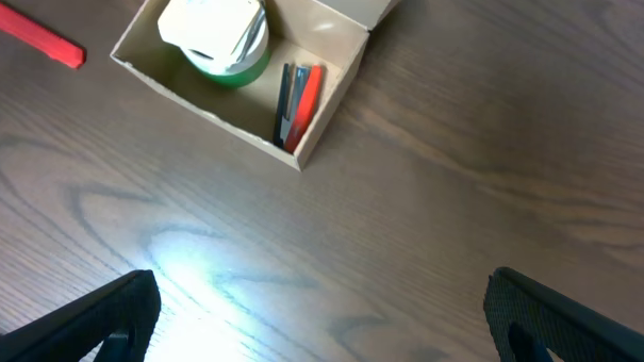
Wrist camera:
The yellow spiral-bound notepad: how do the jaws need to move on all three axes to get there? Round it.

10 cm to the left, 7 cm up and 27 cm forward from the fingertips.

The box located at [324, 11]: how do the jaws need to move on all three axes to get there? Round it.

0 cm to the right, 7 cm up and 28 cm forward from the fingertips.

